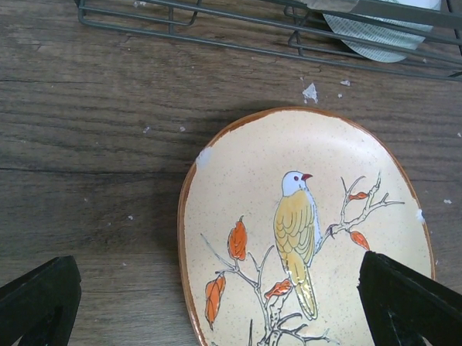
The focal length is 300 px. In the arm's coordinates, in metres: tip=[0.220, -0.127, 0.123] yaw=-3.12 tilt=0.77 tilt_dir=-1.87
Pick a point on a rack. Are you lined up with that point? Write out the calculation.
Rack: at (208, 20)
Where the gripper would land, going straight down: (177, 263)
Error right in the image ≈ 0.025 m
Error up in the image ≈ 0.194 m
Image right, in the arm's axes = (cos(yaw), sin(yaw)) = (cos(-3.12), sin(-3.12)) = (-1.000, -0.022)
Image up, in the arm's axes = (-sin(yaw), cos(yaw)) = (0.022, -1.000)
Move = error right · image right + error up · image up = 0.025 · (-1.000, -0.022) + 0.194 · (0.022, -1.000) = (-0.021, -0.195) m
Goal = tip + move = (0.220, -0.127) + (-0.021, -0.195) = (0.199, -0.322) m
Distance to move = √((-0.021)² + (-0.195)²) = 0.196 m
Lined up (within 0.02 m)? 0.196 ≥ 0.02, so no
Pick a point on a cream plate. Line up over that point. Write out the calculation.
Cream plate: at (319, 194)
Where the gripper would land, going straight down: (177, 263)
Error right in the image ≈ 0.111 m
Error up in the image ≈ 0.048 m
Image right, in the arm's axes = (cos(yaw), sin(yaw)) = (cos(-3.12), sin(-3.12)) = (-1.000, -0.022)
Image up, in the arm's axes = (-sin(yaw), cos(yaw)) = (0.022, -1.000)
Move = error right · image right + error up · image up = 0.111 · (-1.000, -0.022) + 0.048 · (0.022, -1.000) = (-0.110, -0.050) m
Goal = tip + move = (0.220, -0.127) + (-0.110, -0.050) = (0.110, -0.177) m
Distance to move = √((-0.110)² + (-0.050)²) = 0.121 m
Lined up before moving (within 0.02 m)? 0.121 ≥ 0.02, so no
